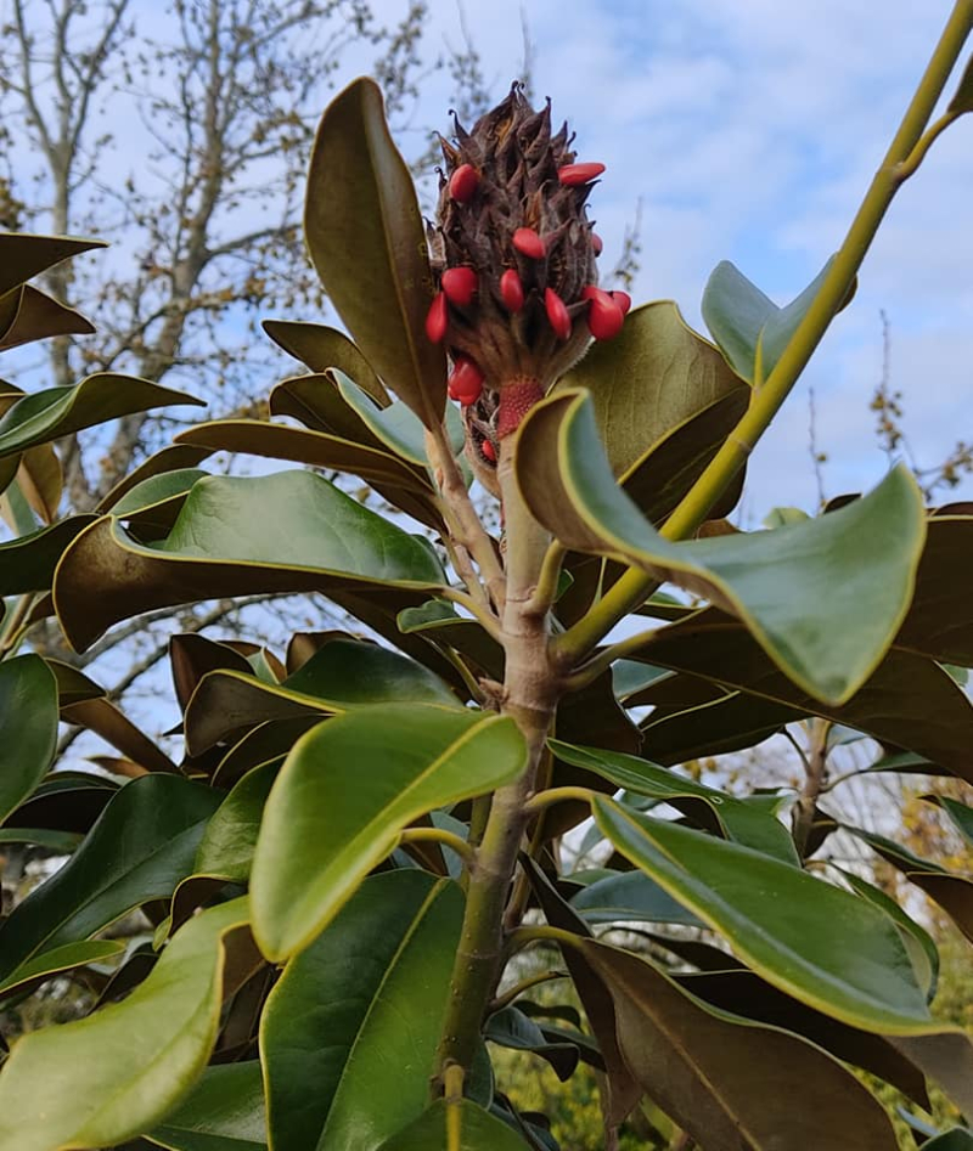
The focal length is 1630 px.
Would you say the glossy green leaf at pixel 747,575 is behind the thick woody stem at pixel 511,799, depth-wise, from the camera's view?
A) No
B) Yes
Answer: A
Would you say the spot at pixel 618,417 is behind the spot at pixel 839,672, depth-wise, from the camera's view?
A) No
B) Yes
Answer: B
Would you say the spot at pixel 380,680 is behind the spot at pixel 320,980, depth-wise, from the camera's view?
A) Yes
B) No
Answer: A
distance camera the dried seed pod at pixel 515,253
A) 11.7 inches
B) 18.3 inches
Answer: B
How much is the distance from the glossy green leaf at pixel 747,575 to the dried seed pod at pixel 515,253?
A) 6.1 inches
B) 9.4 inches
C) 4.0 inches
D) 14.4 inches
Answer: A
